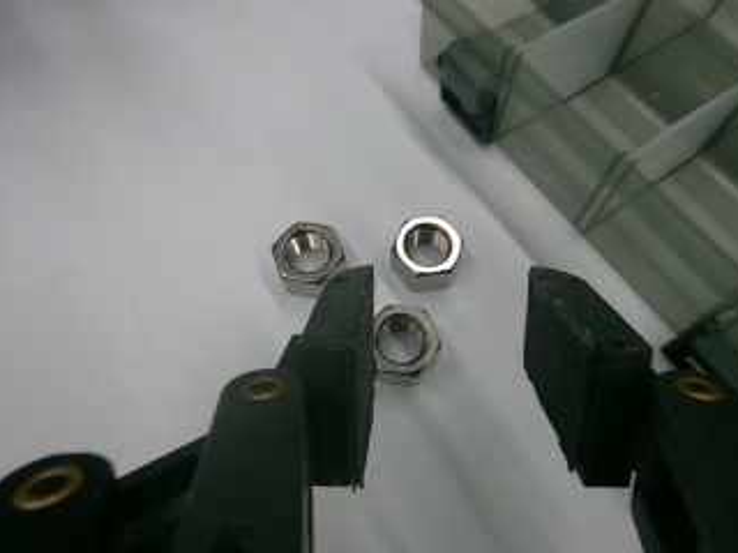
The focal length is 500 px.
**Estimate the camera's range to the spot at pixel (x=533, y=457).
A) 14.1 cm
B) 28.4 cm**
A

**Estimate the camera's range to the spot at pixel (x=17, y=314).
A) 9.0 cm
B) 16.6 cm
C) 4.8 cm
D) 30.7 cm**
B

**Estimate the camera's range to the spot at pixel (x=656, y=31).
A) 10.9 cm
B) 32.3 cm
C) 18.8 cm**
C

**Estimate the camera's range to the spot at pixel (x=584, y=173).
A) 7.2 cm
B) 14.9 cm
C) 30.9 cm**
B

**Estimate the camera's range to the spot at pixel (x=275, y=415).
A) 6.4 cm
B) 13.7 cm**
A

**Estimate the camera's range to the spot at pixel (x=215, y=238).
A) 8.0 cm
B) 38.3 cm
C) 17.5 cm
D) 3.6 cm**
C

